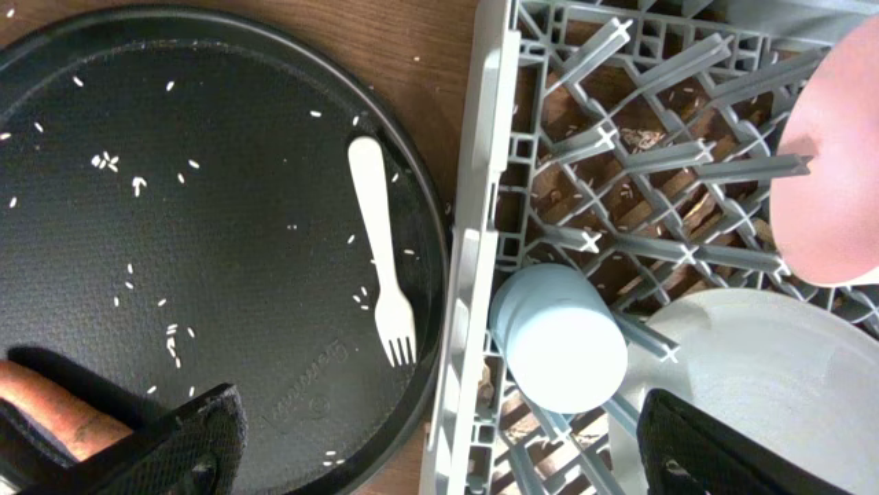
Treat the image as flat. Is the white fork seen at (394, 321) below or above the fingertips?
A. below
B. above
B
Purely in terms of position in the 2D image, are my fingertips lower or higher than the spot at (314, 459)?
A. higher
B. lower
A
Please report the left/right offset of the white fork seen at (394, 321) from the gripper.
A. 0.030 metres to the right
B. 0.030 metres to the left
B
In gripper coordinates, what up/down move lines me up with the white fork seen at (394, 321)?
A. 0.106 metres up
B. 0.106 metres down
B
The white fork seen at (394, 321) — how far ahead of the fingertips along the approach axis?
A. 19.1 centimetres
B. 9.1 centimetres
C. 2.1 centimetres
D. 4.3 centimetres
A
